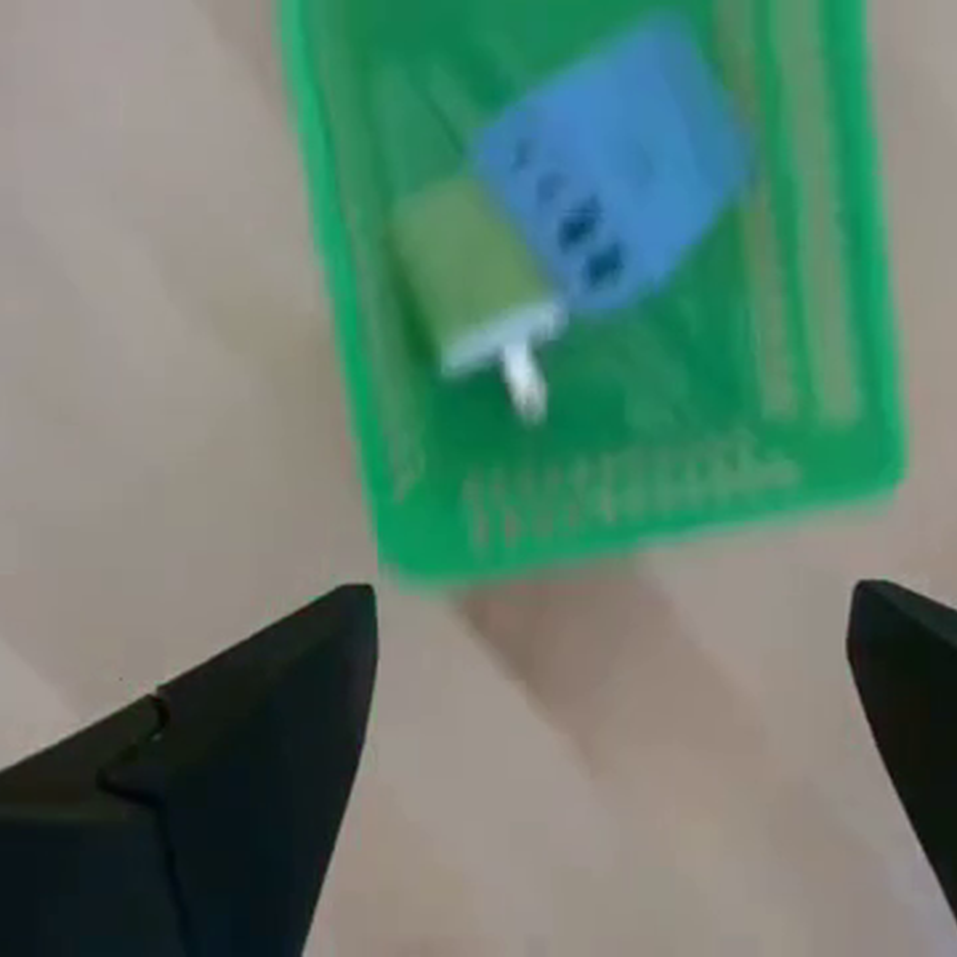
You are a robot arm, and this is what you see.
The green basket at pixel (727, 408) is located 0.135 m from the end effector's fingertips.
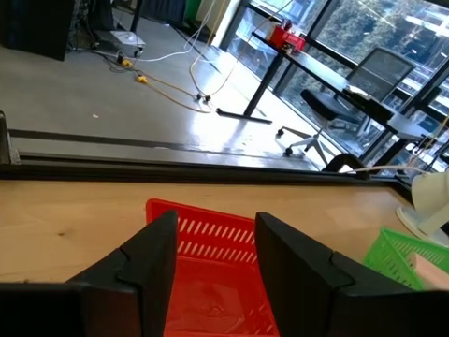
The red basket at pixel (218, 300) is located 0.192 m from the end effector's fingertips.
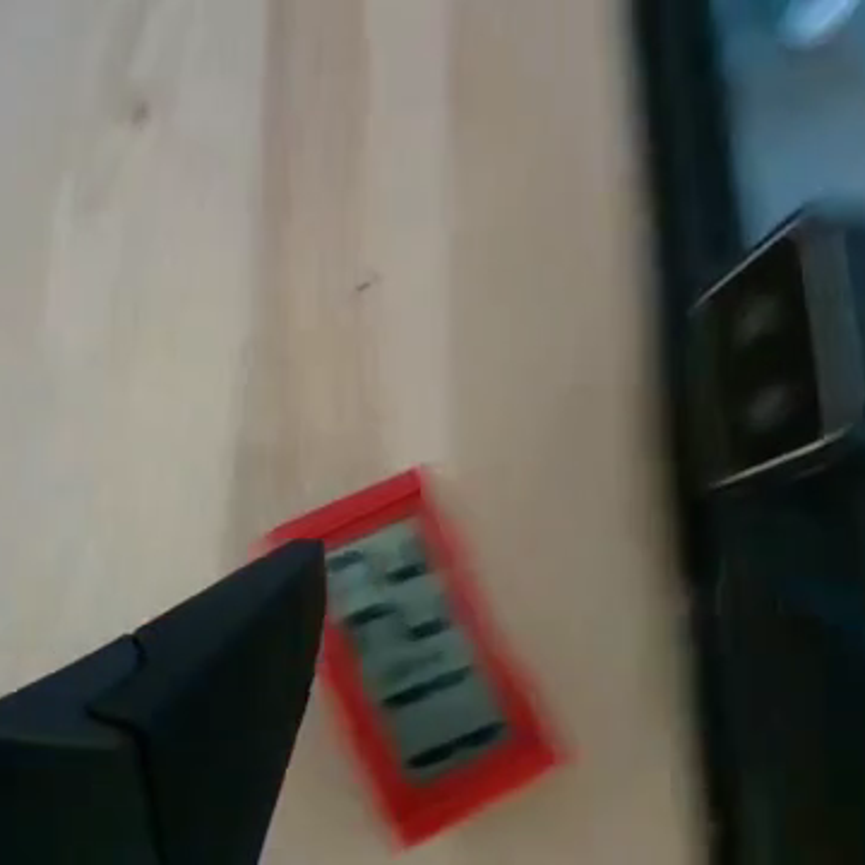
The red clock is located 0.045 m from the end effector's fingertips.
